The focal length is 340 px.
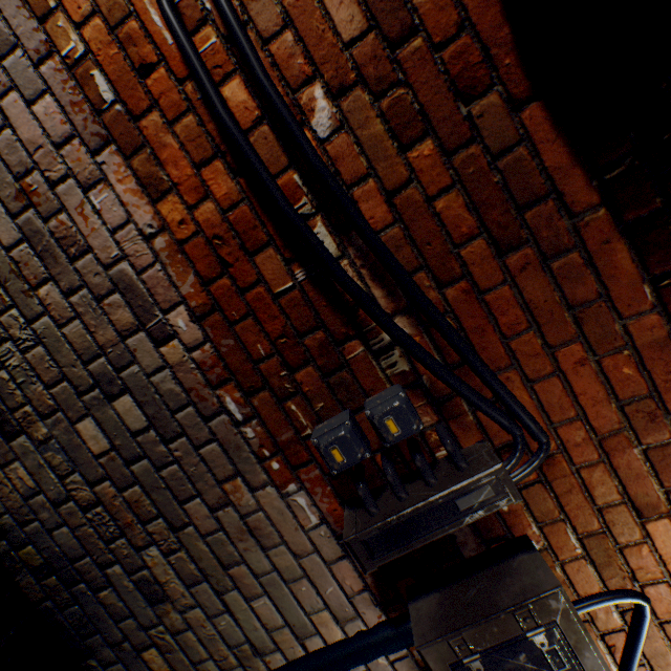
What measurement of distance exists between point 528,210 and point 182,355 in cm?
117

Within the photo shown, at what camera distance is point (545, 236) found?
922 mm

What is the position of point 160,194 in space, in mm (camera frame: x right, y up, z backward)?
(-569, 459, -1093)

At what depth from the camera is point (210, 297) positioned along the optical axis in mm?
1135

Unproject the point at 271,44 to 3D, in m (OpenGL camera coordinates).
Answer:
(-0.19, 0.84, -0.97)

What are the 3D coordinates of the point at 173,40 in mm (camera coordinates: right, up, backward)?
(-486, 885, -1006)

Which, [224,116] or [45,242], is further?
[45,242]

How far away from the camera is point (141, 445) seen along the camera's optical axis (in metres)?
1.25

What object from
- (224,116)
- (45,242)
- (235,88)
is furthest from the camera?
(45,242)

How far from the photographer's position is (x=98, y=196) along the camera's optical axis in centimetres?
112

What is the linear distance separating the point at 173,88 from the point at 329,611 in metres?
1.90

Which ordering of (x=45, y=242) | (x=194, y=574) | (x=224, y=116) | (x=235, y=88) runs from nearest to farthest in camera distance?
(x=224, y=116) → (x=235, y=88) → (x=45, y=242) → (x=194, y=574)

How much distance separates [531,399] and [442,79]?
95 centimetres

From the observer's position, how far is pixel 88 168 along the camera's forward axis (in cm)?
110

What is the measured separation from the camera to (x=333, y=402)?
115 centimetres

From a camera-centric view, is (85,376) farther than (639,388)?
Yes

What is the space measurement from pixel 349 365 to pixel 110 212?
948 millimetres

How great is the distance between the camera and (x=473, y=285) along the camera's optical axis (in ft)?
3.29

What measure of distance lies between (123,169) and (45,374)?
797 mm

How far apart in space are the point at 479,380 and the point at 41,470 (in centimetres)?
166

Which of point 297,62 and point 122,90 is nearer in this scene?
point 297,62

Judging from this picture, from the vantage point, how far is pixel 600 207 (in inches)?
33.9

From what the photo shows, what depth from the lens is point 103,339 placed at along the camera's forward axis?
3.92 feet
